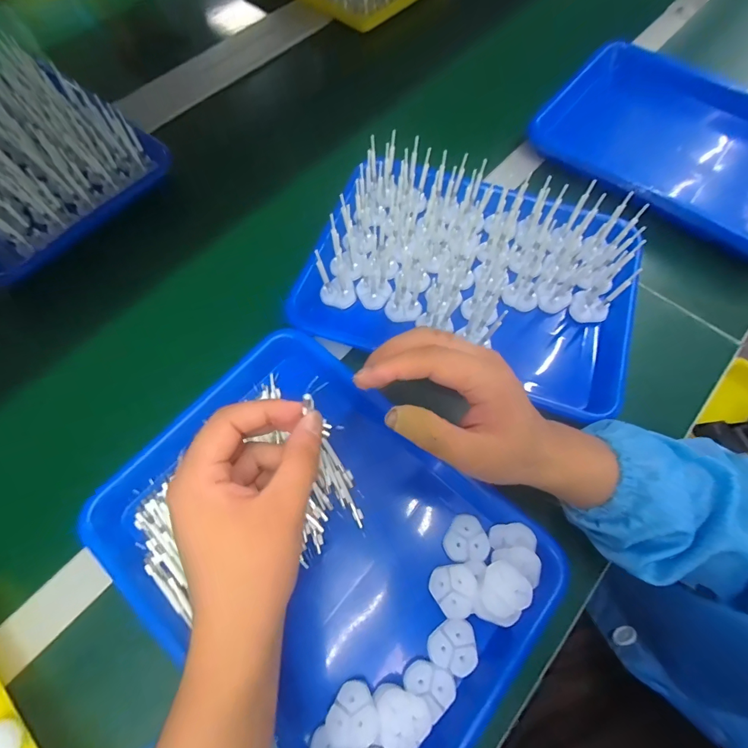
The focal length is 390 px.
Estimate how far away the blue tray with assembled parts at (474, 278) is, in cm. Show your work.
Edges: (321, 234), (631, 336)
True span: about 35.4 cm
Span in pixels = sqrt((631 - 321)^2 + (336 - 234)^2) = 326 px
Distance = focal length * true span / span in pixels = 390 * 35.4 / 326 = 42.3 cm
